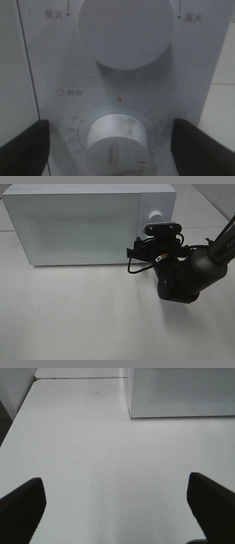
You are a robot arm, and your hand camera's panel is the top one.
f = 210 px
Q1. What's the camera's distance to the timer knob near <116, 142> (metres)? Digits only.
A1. 0.114

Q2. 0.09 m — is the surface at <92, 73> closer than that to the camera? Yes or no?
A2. no

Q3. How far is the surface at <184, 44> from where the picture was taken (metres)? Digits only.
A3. 0.101

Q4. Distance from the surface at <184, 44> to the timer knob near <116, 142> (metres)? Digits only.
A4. 0.061

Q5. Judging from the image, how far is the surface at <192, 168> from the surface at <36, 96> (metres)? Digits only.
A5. 0.088

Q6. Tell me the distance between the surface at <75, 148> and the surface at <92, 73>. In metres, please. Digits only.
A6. 0.058

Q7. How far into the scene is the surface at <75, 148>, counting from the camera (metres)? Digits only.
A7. 0.140

